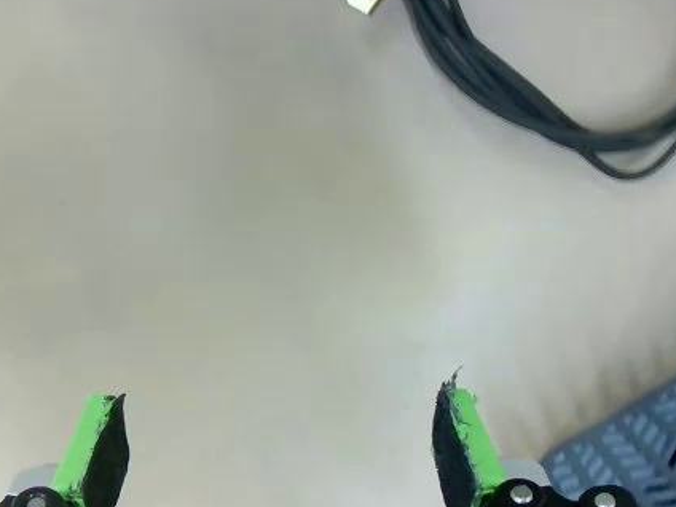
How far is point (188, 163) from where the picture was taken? roughly 9.7 inches
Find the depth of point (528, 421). roughly 10.7 inches
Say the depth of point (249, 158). roughly 9.7 inches
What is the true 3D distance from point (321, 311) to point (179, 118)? roughly 4.2 inches
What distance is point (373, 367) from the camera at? roughly 10.4 inches
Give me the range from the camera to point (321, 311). roughly 10.2 inches
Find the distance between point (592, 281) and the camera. roughly 10.2 inches
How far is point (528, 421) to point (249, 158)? roughly 7.3 inches
